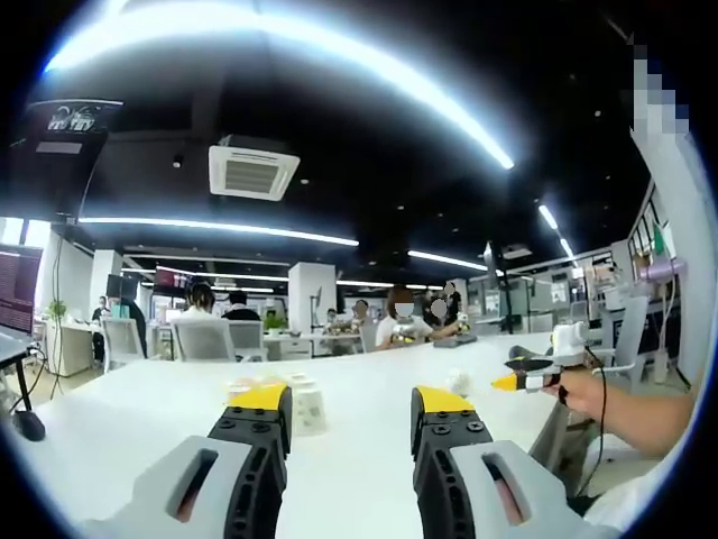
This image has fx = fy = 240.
**how much farther is the surface at (456, 275) compared to the surface at (414, 234)**
75 centimeters

**What's the 3D distance the surface at (424, 371) to the surface at (254, 109)?**
257 centimeters

**Say the depth of the surface at (424, 371).**
86 centimeters

**Depth of the surface at (541, 234) from the viewer?**
409 centimeters

**Next: the surface at (210, 144) or the surface at (254, 109), which is closer to the camera?**
The surface at (254, 109)

